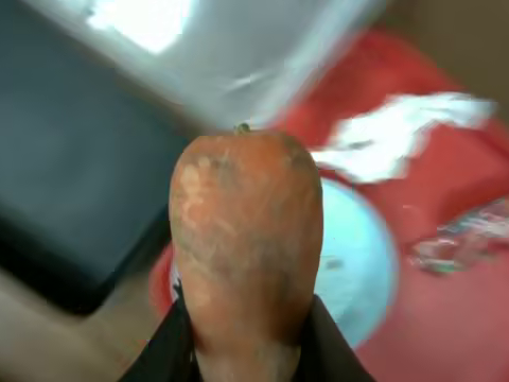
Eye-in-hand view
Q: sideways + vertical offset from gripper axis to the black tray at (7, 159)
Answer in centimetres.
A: Move the gripper 20.5 centimetres left and 3.0 centimetres down.
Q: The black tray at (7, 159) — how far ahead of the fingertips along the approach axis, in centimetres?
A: Close to 19.9 centimetres.
